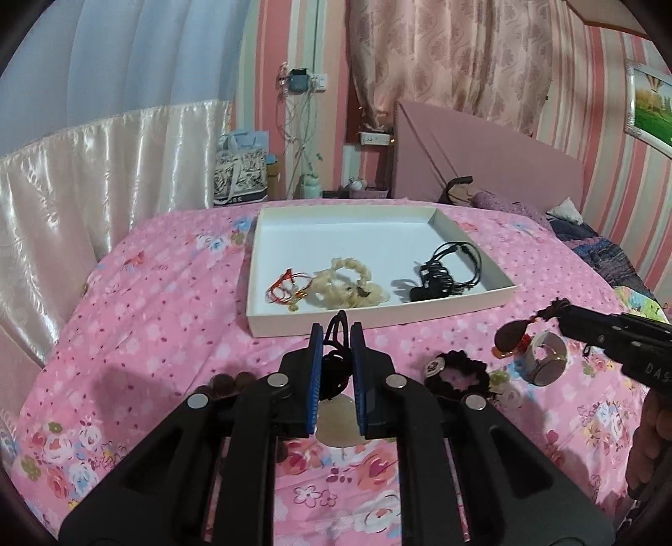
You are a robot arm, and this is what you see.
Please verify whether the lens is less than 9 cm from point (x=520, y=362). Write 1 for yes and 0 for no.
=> 0
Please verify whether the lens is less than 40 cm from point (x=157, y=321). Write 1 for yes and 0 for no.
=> 1
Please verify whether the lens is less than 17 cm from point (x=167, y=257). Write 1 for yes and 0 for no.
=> 0
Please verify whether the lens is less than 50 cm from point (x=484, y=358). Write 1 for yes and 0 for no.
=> 1
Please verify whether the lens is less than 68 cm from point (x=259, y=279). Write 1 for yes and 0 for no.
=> 1
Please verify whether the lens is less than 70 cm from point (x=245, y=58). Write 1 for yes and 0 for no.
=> 0
